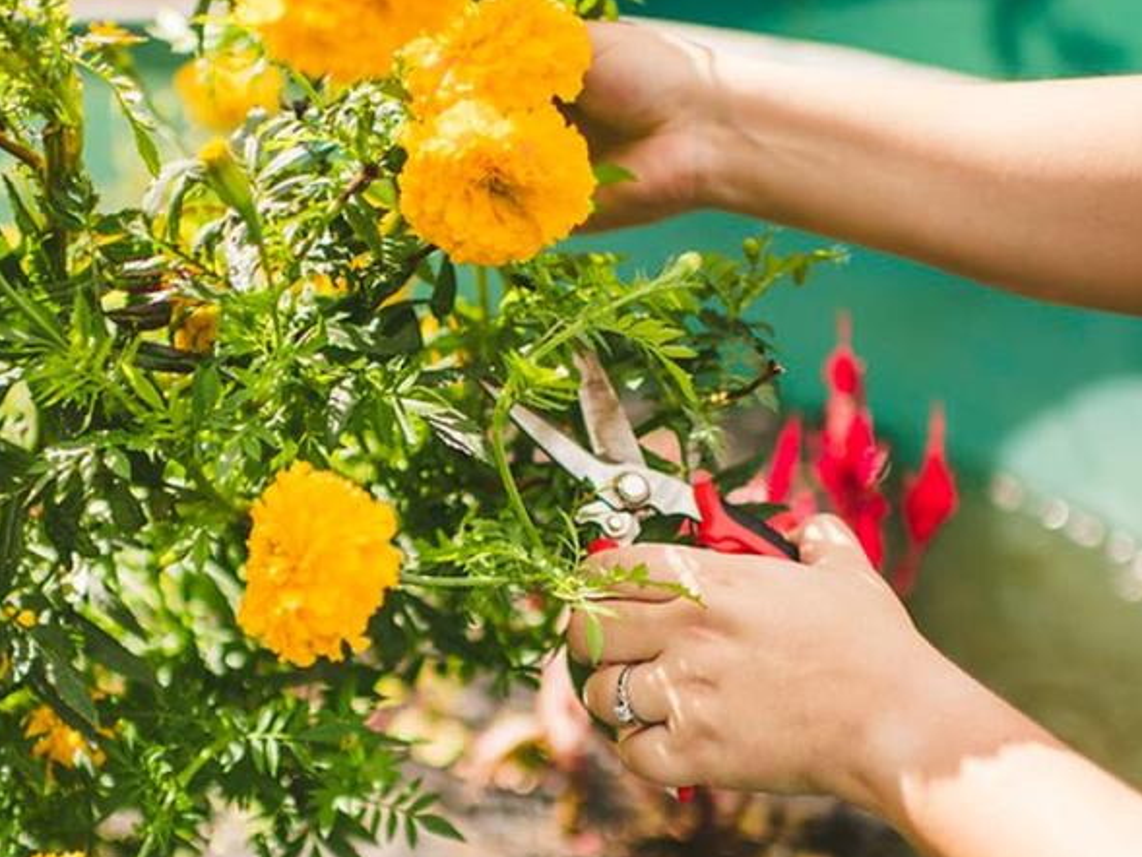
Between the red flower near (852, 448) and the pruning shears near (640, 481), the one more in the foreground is the pruning shears.
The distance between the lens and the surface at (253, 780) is 57.9 centimetres.
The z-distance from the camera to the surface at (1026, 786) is 48.7 centimetres.
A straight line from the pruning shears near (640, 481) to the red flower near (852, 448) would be 26.1 centimetres long.
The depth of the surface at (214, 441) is 51.8 centimetres.
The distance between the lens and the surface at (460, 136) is 47.0 centimetres.
